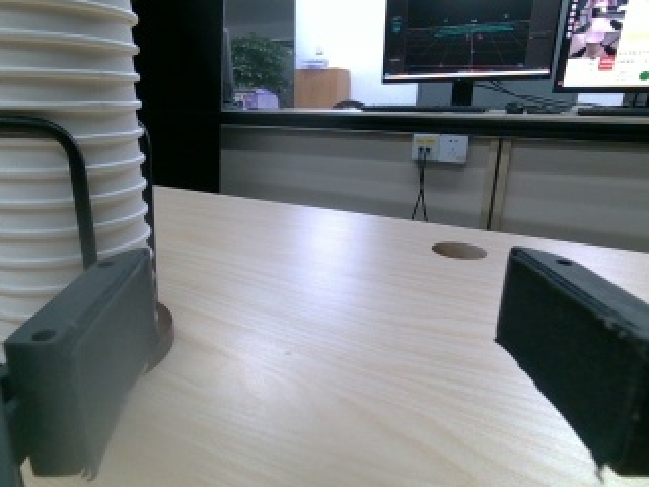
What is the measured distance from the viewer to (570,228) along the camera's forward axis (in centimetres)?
133.0

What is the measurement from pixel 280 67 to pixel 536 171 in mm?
4055

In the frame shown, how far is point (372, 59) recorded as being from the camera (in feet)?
14.718

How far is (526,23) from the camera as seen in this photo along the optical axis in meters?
1.552

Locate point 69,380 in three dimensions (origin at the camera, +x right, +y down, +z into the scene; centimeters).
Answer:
(-3.7, 2.0, 6.1)

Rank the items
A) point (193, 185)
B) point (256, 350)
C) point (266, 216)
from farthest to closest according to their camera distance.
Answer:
point (193, 185) → point (266, 216) → point (256, 350)

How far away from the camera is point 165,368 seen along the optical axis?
23.0cm

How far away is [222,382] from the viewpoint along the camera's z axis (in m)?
0.220

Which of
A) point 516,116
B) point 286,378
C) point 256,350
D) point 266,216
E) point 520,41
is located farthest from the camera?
point 520,41

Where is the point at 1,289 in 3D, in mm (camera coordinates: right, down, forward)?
(-146, 21, 186)

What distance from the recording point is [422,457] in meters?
0.179

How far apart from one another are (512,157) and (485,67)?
0.474 meters

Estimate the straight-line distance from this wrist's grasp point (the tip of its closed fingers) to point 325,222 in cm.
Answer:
41.2

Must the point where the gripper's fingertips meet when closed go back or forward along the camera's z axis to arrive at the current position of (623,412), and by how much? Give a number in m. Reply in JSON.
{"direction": "back", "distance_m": 0.043}

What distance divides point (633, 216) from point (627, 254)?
0.953 metres

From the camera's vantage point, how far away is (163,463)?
0.169m

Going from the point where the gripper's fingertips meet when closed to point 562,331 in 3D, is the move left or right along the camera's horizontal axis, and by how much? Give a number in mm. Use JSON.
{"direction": "right", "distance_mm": 43}

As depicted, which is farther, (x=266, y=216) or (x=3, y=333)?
(x=266, y=216)

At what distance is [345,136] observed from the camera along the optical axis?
62.47 inches

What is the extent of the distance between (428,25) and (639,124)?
2.834 feet

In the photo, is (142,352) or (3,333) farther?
(3,333)

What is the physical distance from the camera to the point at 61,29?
16.9 cm

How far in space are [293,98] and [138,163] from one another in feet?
16.628

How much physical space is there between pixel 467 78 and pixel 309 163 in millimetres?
671

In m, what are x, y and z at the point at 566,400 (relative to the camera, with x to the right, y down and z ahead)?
(0.043, 0.028, 0.083)

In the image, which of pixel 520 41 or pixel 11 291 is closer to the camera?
pixel 11 291

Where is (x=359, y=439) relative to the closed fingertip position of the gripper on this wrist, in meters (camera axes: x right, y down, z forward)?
(0.015, 0.076, 0.074)
